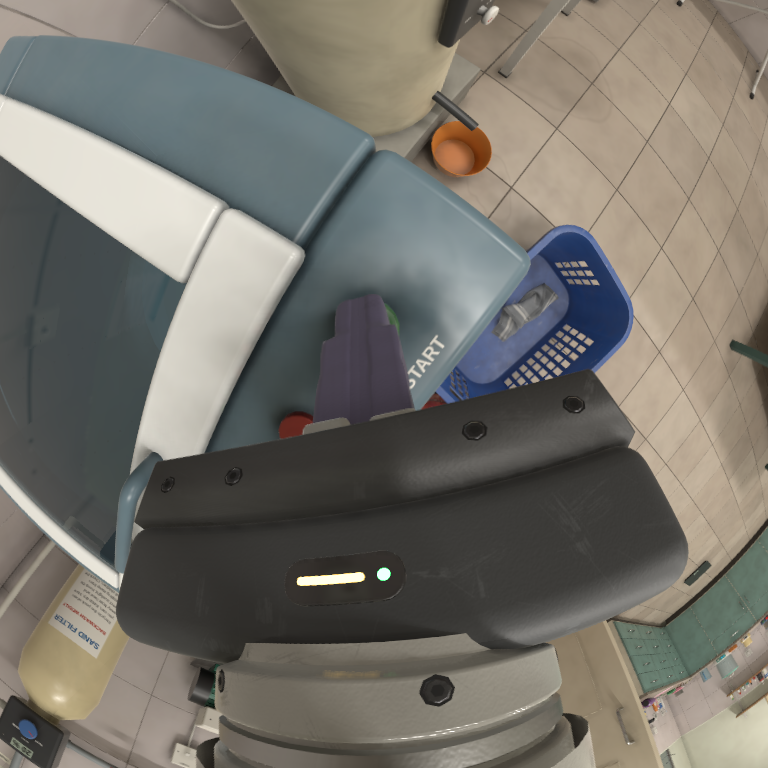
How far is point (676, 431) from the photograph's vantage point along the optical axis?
3.962ft

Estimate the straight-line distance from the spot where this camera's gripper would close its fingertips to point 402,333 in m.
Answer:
0.024

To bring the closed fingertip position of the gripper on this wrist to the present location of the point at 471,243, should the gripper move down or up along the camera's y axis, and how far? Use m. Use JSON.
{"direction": "up", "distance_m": 0.036}

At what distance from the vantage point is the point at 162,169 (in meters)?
0.118

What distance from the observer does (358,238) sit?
14.7 cm

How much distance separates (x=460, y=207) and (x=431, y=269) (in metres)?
0.034

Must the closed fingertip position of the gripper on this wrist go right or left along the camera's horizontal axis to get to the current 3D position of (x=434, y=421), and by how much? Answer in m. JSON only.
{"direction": "right", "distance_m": 0.019}

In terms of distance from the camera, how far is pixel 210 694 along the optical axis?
24.32 inches

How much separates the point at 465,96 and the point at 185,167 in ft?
3.424

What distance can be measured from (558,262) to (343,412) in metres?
1.051

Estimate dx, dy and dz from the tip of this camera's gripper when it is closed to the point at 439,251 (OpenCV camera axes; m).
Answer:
(0.035, -0.032, -0.001)

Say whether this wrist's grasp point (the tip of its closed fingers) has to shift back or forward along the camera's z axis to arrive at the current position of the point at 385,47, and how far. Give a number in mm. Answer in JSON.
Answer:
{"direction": "forward", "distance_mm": 143}

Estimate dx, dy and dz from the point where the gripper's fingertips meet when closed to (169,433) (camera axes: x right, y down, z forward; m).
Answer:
(-0.117, 0.059, 0.019)

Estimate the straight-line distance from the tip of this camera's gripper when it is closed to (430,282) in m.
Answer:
0.036

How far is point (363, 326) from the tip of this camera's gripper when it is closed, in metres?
0.028

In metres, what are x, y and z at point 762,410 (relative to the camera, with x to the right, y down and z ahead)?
(2.451, 0.172, 1.175)

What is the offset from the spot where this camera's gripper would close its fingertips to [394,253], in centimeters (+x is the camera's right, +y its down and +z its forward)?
(1.4, -3.0, 0.0)

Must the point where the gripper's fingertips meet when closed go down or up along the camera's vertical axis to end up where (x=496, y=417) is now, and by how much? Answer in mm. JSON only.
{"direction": "down", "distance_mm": 37}

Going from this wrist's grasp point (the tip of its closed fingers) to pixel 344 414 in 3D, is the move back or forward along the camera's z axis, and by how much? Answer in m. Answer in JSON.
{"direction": "back", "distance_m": 0.060}

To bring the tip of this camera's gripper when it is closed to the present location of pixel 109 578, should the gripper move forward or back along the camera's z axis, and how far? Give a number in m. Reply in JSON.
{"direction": "forward", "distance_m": 0.099}
